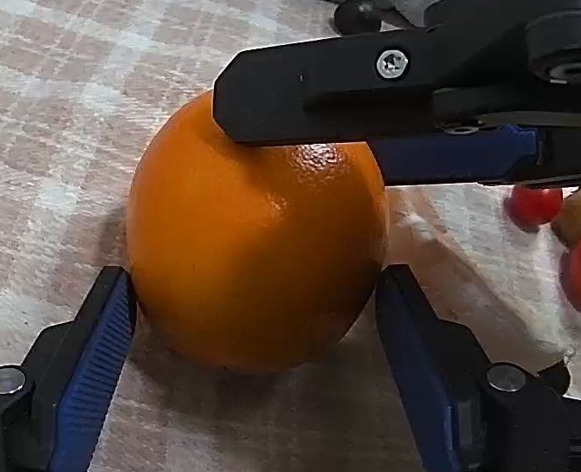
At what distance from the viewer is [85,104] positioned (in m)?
0.168

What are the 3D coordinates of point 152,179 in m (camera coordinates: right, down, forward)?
(-0.030, -0.012, 0.114)

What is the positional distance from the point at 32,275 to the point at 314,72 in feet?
0.313

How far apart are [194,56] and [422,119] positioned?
13.9 cm

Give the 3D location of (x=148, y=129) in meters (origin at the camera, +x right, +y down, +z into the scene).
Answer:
(-0.048, -0.035, 0.174)

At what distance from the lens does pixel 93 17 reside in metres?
0.188

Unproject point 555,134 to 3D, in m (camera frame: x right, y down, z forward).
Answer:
(0.075, -0.025, 0.134)

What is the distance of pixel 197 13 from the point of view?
0.214m

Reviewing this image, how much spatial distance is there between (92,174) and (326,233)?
8.5 cm

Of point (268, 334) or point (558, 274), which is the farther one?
point (558, 274)

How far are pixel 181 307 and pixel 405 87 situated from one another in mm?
65

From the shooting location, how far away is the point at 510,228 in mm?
230

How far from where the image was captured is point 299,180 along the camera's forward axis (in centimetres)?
10.7

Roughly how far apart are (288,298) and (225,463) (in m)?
0.054

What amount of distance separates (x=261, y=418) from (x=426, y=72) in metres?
0.103

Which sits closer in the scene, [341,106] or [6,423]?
[6,423]

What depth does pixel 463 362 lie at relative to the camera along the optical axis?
88 mm

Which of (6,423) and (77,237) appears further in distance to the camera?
(77,237)

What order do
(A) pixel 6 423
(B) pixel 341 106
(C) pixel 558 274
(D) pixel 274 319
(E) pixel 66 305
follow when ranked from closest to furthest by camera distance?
(A) pixel 6 423 → (B) pixel 341 106 → (D) pixel 274 319 → (E) pixel 66 305 → (C) pixel 558 274

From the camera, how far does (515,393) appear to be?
0.078 metres

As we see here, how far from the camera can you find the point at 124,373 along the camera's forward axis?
13.2 cm

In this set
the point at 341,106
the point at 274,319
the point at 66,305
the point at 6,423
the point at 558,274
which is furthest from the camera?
the point at 558,274

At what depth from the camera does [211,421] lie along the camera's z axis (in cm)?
13.5
